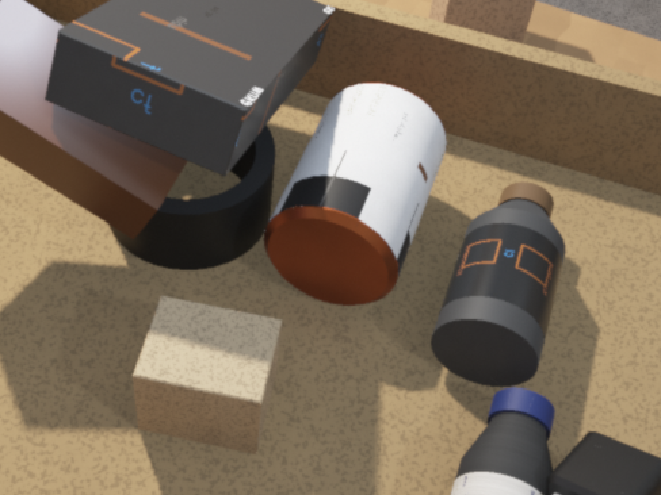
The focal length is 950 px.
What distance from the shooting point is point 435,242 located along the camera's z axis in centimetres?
56.3

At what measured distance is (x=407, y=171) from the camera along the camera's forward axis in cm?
50.6

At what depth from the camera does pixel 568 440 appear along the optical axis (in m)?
0.488

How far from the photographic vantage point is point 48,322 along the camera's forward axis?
499 mm

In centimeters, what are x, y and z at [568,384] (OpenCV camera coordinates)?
(12.5, 7.3, 51.0)

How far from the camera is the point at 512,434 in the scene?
441mm

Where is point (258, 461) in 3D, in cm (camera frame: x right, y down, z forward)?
(-3.5, 10.5, 46.1)

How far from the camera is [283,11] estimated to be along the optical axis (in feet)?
1.733

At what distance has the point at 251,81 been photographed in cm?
43.3

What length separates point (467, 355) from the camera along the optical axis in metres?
0.488

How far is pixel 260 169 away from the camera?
52.0 centimetres
